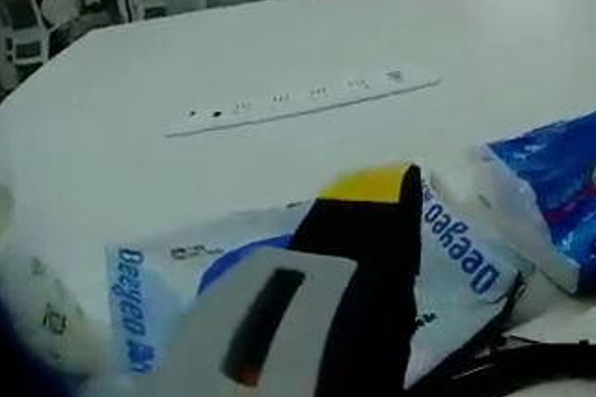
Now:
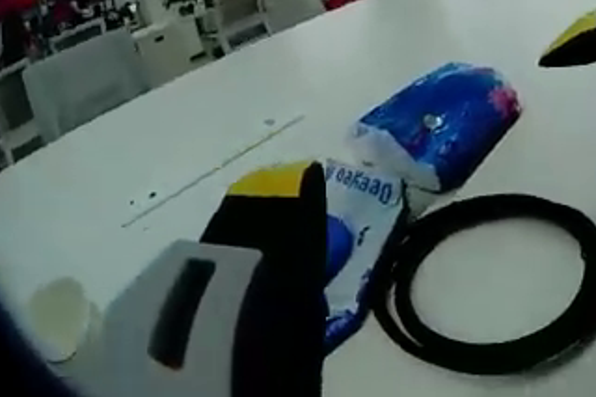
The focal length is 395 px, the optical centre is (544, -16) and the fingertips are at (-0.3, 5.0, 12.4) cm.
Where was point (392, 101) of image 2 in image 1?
[555, 133]
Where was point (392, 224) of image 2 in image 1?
[476, 329]
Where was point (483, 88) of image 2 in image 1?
out of view
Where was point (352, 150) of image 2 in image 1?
[474, 171]
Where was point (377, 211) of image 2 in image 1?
[462, 300]
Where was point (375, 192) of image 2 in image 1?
[469, 270]
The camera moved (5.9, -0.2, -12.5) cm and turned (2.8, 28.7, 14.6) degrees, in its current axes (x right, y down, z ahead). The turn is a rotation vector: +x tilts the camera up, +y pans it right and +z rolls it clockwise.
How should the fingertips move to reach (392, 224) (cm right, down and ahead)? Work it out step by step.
In image 1: (476, 329)
Lens distortion: too large to triangulate
Estimated depth ≈ 21.2 cm
Right of the camera ≈ -10.1 cm
Down from the camera ≈ 15.9 cm
From the fingertips = (right, down, depth) - fingertips = (-10.1, 15.9, 21.2) - (-0.3, 5.0, 12.4) = (-9.8, 10.9, 8.8) cm
Is that point where the fingertips would close? no
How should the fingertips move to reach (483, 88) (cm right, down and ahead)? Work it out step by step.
In image 1: out of view, so can't triangulate
Estimated depth ≈ 35.9 cm
Right of the camera ≈ -5.7 cm
Down from the camera ≈ 9.7 cm
From the fingertips = (right, down, depth) - fingertips = (-5.7, 9.7, 35.9) - (-0.3, 5.0, 12.4) = (-5.4, 4.7, 23.5) cm
Is that point where the fingertips would close? no
